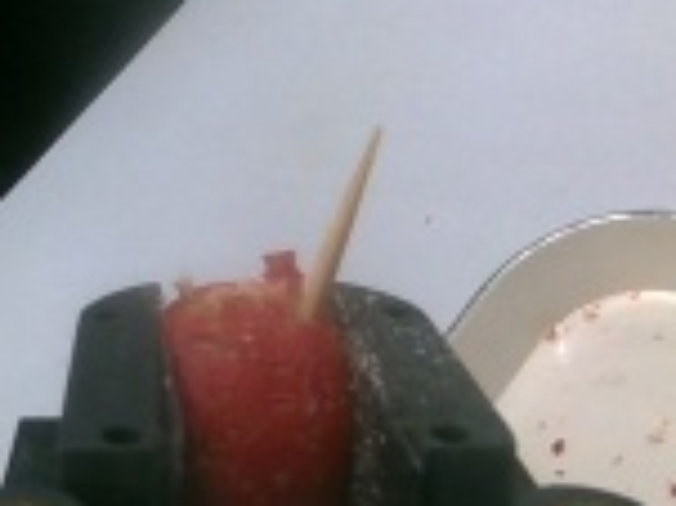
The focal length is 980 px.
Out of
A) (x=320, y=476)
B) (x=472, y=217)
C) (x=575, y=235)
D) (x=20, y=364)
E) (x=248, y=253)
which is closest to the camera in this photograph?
(x=320, y=476)

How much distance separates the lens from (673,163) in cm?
25.5

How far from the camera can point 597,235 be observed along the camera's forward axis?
22.6 centimetres

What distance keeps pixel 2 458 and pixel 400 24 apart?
21.6 cm

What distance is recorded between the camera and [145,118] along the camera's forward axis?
1.483 ft

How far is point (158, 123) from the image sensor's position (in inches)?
17.24

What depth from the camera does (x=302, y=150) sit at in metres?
0.35

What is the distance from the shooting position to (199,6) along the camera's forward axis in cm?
51.6

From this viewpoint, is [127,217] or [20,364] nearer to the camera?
[20,364]

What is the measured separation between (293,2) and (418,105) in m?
0.14

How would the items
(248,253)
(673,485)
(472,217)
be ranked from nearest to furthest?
(673,485) < (472,217) < (248,253)

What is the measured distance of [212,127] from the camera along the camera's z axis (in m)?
0.41

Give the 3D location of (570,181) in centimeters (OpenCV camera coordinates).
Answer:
(5.9, -1.8, 26.9)

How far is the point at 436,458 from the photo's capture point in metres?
0.07

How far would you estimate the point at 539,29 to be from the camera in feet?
1.07

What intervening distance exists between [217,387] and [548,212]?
0.19 m

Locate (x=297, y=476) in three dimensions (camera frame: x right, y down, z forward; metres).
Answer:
(-0.004, 0.020, 0.089)

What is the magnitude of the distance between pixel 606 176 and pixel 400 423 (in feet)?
0.65

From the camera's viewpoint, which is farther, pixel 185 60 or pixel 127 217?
pixel 185 60

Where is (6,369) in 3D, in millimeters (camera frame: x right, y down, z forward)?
(-126, 44, 354)

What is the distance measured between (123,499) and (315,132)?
0.29m

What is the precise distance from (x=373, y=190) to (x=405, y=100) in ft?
0.14

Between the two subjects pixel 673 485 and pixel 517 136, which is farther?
pixel 517 136
